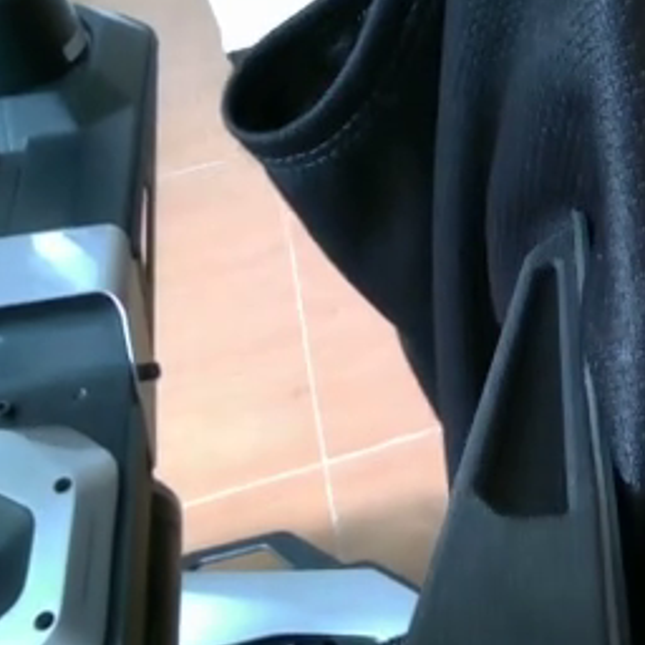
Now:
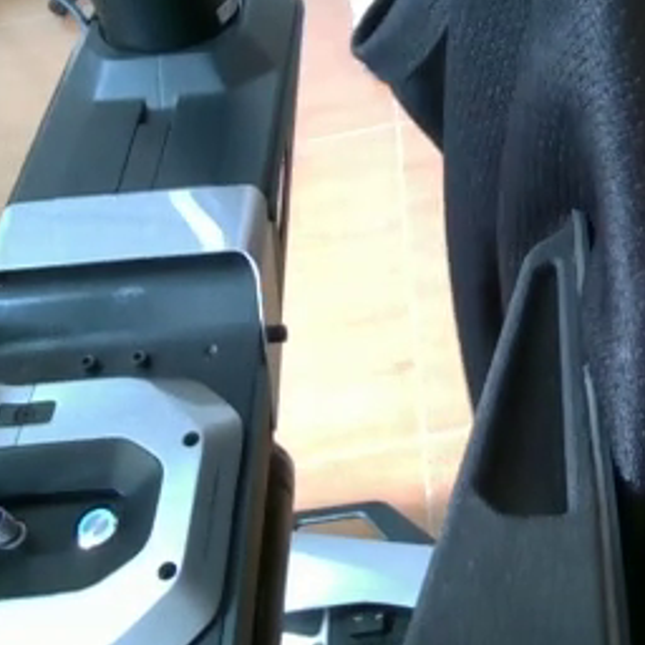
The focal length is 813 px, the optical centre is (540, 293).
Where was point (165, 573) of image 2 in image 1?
[42, 623]
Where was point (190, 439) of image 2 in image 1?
[61, 486]
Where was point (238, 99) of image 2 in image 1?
[92, 138]
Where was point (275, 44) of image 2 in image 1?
[129, 79]
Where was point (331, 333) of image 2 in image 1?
[221, 364]
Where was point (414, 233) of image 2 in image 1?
[300, 257]
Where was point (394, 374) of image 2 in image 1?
[289, 401]
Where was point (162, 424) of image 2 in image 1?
[31, 474]
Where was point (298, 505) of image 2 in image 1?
[193, 542]
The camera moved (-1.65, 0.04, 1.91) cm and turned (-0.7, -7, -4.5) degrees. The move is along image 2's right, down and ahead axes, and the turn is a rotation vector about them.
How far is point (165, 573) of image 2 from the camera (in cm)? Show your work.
Match in image 1: (42, 623)
Lens distortion: too large to triangulate
Estimated depth ≈ 32.9 cm
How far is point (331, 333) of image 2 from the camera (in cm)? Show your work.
Match in image 1: (221, 364)
Lens distortion: small
Without the rotation = (221, 364) rotated by (0.7, 7, 4.5) degrees = (327, 331)
Parallax in x = 327 - 331 = -4 px, too small to triangulate
Estimated depth ≈ 145.0 cm
